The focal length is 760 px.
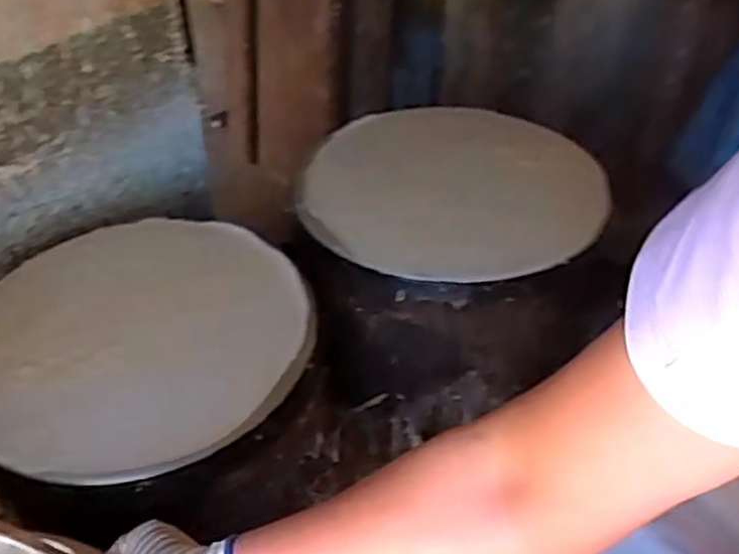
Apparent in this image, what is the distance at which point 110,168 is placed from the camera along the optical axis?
1003 mm

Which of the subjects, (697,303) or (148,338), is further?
(148,338)

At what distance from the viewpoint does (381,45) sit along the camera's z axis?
1.980 meters

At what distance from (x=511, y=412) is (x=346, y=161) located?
0.659 metres

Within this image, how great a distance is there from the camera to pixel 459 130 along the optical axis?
3.416 ft

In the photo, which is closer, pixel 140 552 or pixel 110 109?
pixel 140 552

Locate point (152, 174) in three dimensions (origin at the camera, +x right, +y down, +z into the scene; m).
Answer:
(-0.309, -0.146, 1.059)

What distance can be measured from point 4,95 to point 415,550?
72.9 cm

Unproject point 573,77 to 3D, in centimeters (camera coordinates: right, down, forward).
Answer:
(43.9, -43.5, 175.7)

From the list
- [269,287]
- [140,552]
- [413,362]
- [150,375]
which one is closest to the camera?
[140,552]

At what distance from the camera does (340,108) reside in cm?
201.8

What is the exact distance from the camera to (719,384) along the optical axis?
282mm

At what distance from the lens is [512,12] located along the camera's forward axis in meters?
1.700

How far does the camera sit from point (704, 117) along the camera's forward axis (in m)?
1.897

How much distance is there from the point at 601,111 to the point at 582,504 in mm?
1564

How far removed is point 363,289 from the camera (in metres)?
0.859

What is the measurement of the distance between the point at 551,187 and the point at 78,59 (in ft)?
1.949

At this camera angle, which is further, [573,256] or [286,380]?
[573,256]

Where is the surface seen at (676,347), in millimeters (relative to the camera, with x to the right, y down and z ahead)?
(107, 25, 280)

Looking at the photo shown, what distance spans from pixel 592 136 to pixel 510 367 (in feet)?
3.319

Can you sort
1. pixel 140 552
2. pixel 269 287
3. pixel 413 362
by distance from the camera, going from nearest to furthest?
1. pixel 140 552
2. pixel 269 287
3. pixel 413 362

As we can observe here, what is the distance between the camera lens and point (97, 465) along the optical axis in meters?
0.630

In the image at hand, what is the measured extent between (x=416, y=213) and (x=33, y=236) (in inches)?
19.69
